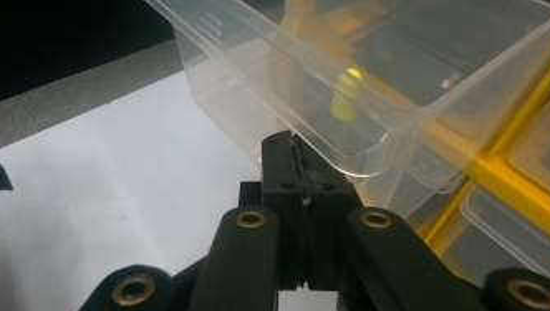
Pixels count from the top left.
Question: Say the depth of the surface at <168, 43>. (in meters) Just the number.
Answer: 1.27

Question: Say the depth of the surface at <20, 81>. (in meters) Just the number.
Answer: 1.06

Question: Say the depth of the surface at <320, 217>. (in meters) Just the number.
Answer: 0.08

